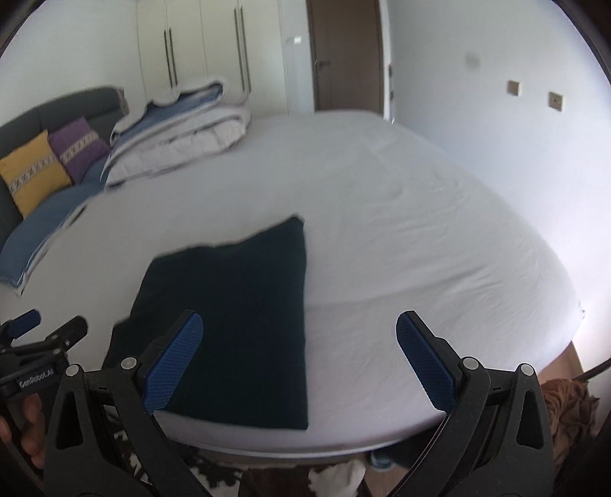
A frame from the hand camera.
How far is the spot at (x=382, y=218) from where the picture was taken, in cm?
43.2 centimeters.
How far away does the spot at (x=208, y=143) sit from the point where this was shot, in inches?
31.5 inches.
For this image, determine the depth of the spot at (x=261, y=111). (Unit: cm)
216.9 centimeters.
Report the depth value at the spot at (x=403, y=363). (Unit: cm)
22.0 centimeters.
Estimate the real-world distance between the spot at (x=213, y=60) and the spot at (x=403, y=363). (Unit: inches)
104.8 inches.
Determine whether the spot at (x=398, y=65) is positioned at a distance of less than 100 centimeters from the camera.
No.
